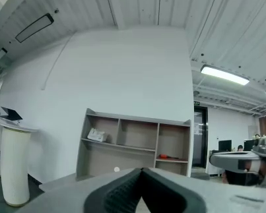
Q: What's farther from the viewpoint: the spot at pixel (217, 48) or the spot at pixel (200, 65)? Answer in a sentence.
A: The spot at pixel (200, 65) is farther.
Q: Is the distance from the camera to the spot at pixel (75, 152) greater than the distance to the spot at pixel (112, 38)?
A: Nope.
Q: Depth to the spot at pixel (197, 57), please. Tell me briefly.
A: About 1.80 m from the camera.
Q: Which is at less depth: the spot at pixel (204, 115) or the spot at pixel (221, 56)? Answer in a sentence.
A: I'd say the spot at pixel (221, 56).
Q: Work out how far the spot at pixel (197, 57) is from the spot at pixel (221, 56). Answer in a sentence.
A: It comes to 0.51 m.
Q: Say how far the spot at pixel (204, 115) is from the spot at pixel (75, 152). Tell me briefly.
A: Around 4.31 m, point to point.
